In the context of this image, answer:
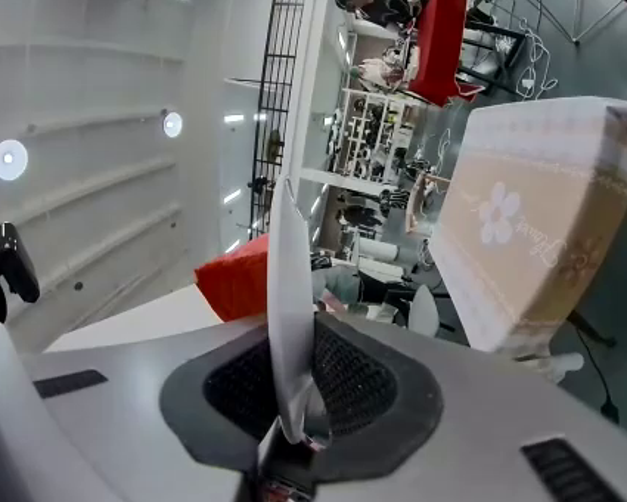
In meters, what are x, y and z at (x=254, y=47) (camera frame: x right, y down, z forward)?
(-1.439, -4.816, 3.950)

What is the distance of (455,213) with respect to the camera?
757mm

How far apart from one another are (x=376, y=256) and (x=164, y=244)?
6314 millimetres

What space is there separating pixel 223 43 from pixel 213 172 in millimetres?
3520

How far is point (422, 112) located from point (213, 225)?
663.8cm

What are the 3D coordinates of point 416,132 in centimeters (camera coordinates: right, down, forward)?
(213.2, -232.9, 390.7)

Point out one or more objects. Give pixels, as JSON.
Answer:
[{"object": "plate", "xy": [292, 273]}, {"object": "watermelon", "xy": [233, 276]}]

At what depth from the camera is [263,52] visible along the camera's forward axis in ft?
13.220

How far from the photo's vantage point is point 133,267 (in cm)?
546.6

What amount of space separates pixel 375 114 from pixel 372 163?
3.521ft

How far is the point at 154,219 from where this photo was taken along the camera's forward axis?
220.14 inches

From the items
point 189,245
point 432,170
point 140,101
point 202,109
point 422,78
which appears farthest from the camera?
point 189,245

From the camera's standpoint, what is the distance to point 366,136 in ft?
14.798

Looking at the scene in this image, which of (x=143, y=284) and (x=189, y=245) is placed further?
(x=189, y=245)

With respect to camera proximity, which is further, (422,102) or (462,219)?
(422,102)

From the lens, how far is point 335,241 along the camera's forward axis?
9820mm

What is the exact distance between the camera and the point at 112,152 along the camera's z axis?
12.247ft

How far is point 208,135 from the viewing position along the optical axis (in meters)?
5.281
